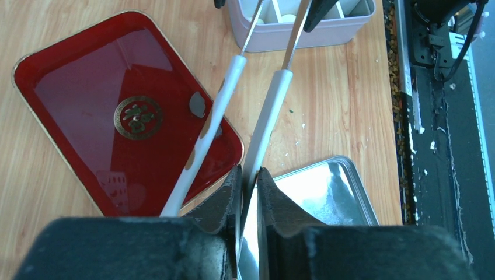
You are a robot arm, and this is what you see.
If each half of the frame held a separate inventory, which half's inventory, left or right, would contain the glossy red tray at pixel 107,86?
left

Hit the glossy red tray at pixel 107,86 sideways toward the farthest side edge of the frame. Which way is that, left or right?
right

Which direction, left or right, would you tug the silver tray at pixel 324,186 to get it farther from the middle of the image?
right

